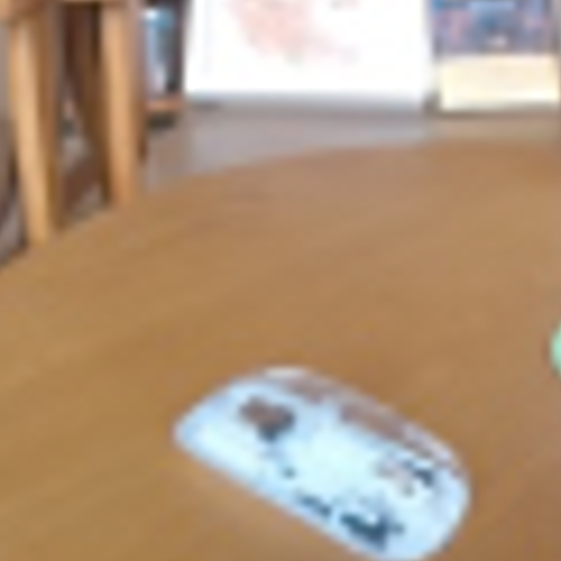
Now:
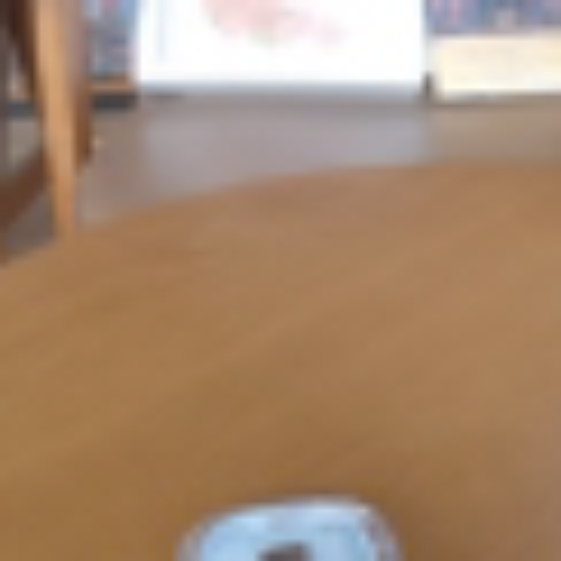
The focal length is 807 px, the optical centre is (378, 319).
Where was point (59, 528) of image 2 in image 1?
[189, 346]
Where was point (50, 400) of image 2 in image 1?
[172, 279]
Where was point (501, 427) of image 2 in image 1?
[486, 293]
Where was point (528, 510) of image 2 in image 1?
[504, 335]
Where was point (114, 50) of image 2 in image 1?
[140, 75]
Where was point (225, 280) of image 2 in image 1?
[289, 212]
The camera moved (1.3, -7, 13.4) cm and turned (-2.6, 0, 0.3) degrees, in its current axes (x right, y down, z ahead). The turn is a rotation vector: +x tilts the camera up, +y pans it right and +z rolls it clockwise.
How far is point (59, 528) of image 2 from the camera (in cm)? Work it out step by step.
In image 1: (189, 346)
Lens distortion: too large to triangulate
Depth by eye ~ 23.3 cm
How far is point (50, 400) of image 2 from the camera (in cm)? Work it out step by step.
In image 1: (172, 279)
Lens distortion: too large to triangulate
Depth by eye ~ 28.1 cm
